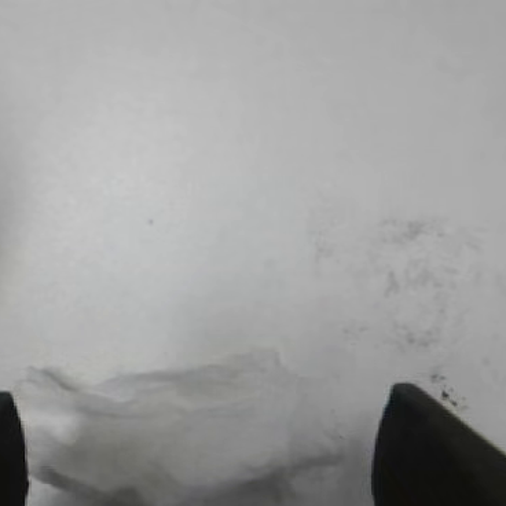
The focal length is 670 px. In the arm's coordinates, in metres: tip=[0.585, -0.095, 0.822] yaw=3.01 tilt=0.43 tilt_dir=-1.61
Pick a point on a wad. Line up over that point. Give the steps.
Wad: at (167, 440)
Spot straight below the gripper: (208, 411)
Gap right in the image ≈ -0.010 m
Gap up in the image ≈ -0.006 m
Image right, in the arm's axes = (cos(yaw), sin(yaw)) = (cos(3.01), sin(3.01)) = (-0.991, 0.131)
Image up, in the arm's axes = (-sin(yaw), cos(yaw)) = (-0.131, -0.991)
Move = gap right · image right + gap up · image up = -0.010 · (-0.991, 0.131) + (-0.006) · (-0.131, -0.991) = (0.011, 0.005) m
New position = tip + move = (0.585, -0.095) + (0.011, 0.005) = (0.596, -0.090) m
Distance to move = √(0.011² + 0.005²) = 0.012 m
Lined up before the move (within 0.02 m)? 0.012 < 0.02, so yes
